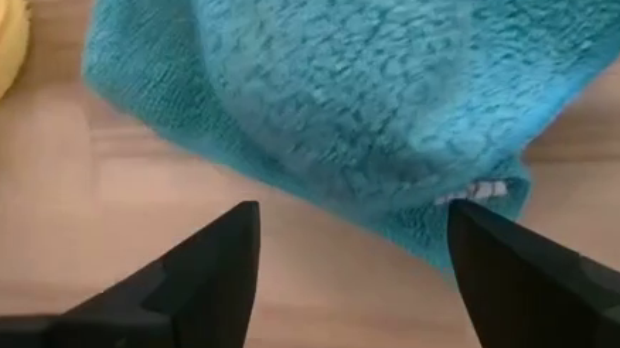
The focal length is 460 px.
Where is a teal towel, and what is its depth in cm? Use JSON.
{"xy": [392, 43], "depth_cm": 10.1}
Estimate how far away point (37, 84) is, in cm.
17.7
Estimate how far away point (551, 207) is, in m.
0.139
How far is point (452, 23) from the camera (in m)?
0.100
